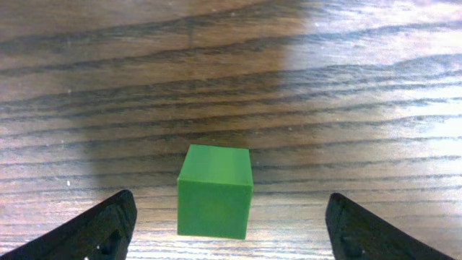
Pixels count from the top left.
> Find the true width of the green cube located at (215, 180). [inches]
1.0 in.
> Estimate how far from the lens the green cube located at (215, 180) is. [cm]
7.7 cm.
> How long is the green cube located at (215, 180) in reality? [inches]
1.4 in.
